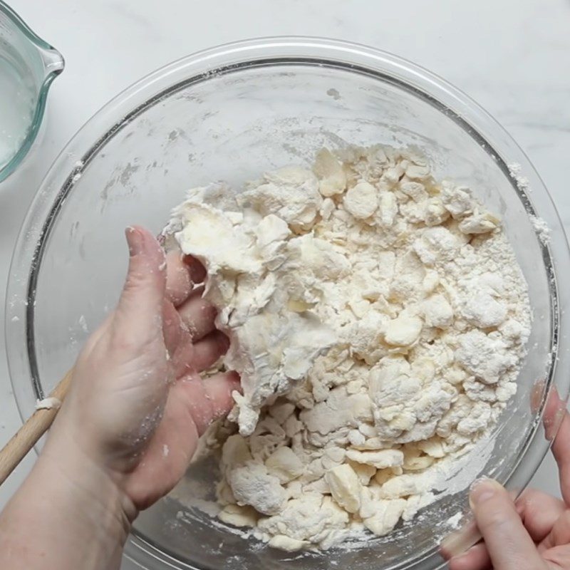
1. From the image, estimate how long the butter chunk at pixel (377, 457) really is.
3.1 cm
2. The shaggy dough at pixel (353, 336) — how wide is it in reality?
21.6 cm
